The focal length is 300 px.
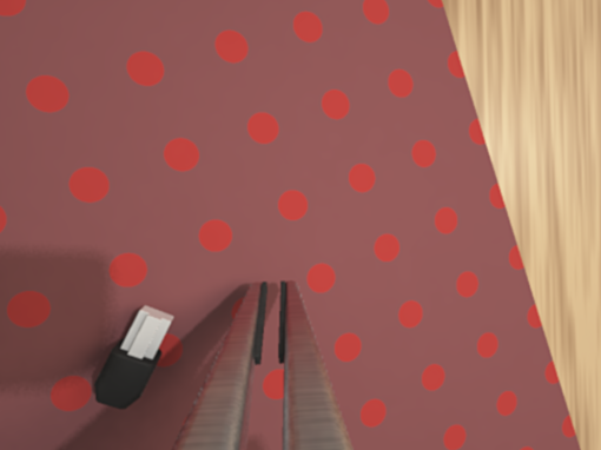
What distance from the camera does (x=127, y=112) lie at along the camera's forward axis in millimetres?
115

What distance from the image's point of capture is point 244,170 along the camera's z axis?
0.414ft

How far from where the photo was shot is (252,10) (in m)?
0.13

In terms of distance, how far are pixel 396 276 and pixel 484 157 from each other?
0.259 feet

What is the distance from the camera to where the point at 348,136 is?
137 mm

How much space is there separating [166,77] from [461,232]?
0.504ft

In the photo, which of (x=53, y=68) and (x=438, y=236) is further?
(x=438, y=236)

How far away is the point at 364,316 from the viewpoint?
0.460ft

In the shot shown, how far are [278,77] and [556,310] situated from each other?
198 mm

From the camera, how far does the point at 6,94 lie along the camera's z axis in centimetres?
10.6

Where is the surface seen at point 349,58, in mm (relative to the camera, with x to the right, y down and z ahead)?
(22, -77, 136)

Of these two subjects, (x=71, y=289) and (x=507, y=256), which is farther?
(x=507, y=256)

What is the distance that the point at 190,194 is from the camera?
0.12 metres

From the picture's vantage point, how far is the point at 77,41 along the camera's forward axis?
0.11m

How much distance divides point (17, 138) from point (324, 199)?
11.8 centimetres

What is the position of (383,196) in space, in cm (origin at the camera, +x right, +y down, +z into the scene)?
(4.0, -1.4, 14.2)

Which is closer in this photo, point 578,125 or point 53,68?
point 53,68

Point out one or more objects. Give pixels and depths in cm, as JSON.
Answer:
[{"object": "plug", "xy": [132, 361], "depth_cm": 10.4}]
